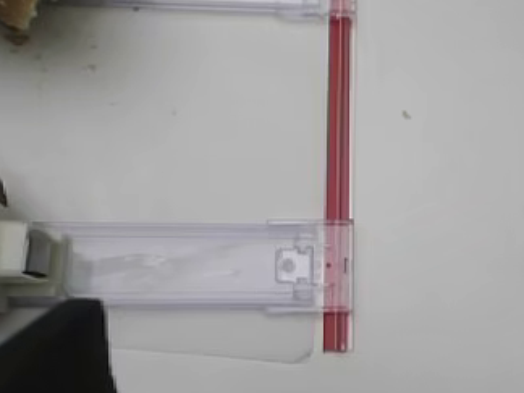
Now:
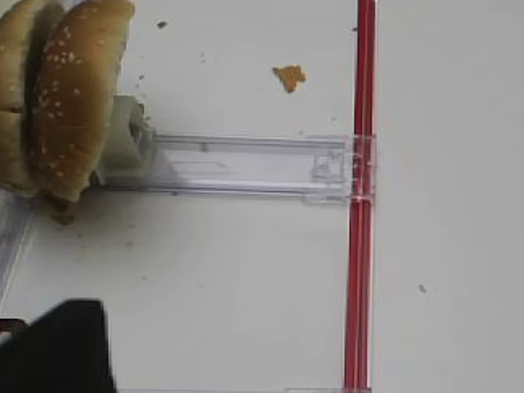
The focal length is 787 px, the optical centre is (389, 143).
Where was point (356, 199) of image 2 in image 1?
[335, 16]
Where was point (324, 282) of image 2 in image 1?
[303, 108]
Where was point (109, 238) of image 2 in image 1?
[69, 61]
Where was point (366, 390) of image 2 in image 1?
[348, 221]
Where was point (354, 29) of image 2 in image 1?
out of view
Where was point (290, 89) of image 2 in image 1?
out of view
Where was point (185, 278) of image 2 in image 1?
[155, 105]
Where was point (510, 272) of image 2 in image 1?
[497, 96]
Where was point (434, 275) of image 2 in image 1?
[418, 100]
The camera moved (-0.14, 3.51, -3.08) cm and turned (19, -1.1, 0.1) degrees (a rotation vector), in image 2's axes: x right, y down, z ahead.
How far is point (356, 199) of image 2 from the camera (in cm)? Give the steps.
Same point in image 1: (335, 16)
Lens distortion: small
With the camera's turn undone = (335, 16) rotated by (-19, 1.1, -0.1) degrees = (350, 279)
Shift in y = 279 - 199 = 80 px
Pixels from centre = 279 - 143 = 136 px
Depth = (focal length × move down - pixels from centre × move ahead) / shift = (787 × 3.51 - 136 × (-3.08)) / 80 = (2762.37 - (-418.88)) / 80 = 3181.25 / 80 = 39.8 cm
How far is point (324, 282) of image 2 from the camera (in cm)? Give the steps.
Same point in image 1: (303, 108)
Lens distortion: small
With the camera's turn undone = (303, 108) rotated by (-19, 1.1, -0.1) degrees = (315, 375)
Shift in y = 375 - 282 = 93 px
Pixels from centre = 375 - 143 = 232 px
Depth = (focal length × move down - pixels from centre × move ahead) / shift = (787 × 3.51 - 232 × (-3.08)) / 93 = (2762.37 - (-714.56)) / 93 = 3476.93 / 93 = 37.4 cm
